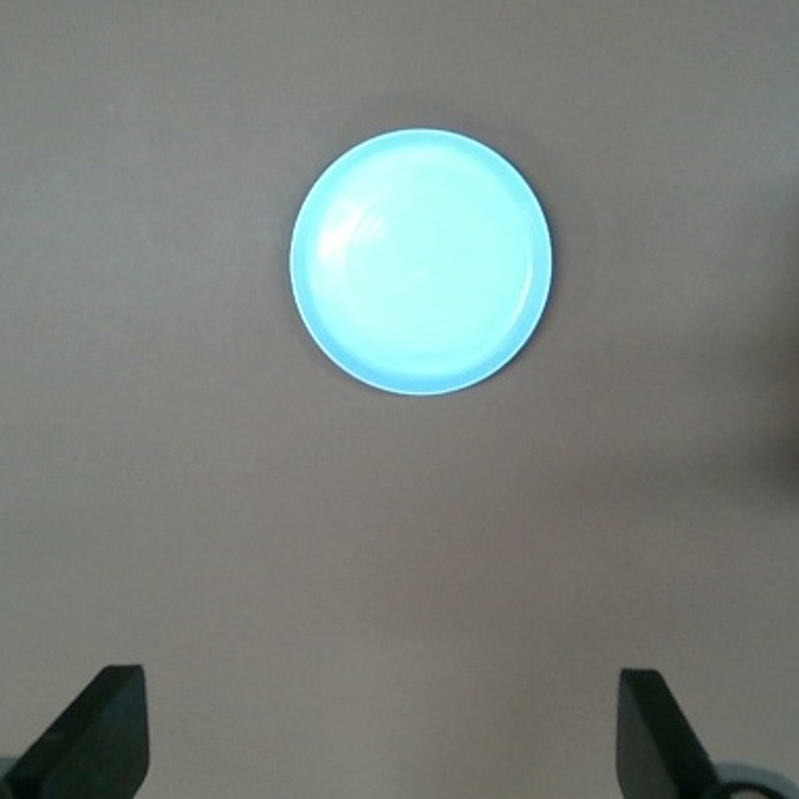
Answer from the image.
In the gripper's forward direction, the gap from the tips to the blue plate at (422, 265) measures 16.8 inches.
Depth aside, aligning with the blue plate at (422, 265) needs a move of 0.1 inches right and 5.1 inches up.
